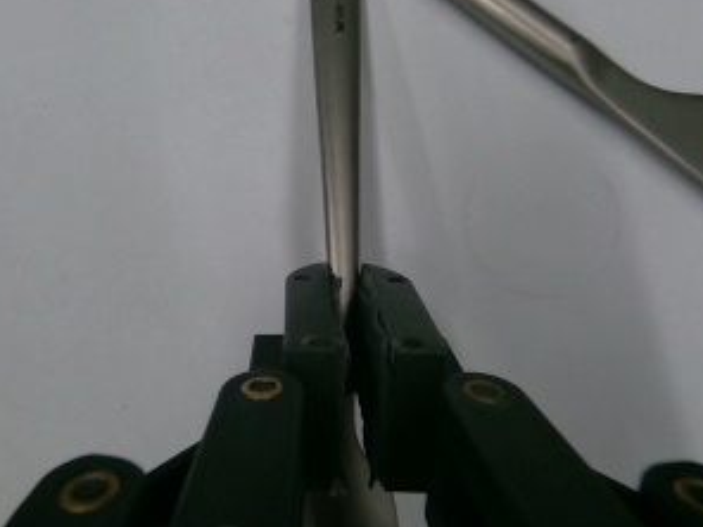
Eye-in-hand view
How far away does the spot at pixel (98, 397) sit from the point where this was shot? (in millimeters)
Approximately 118 mm.

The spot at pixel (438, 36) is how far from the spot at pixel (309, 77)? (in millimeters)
Roughly 37 mm.

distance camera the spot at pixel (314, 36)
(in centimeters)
Approximately 12.3 cm.

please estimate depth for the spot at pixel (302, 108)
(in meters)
About 0.132 m.

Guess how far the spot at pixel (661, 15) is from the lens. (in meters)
About 0.150 m.

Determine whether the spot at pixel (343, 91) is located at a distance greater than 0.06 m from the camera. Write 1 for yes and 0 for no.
1

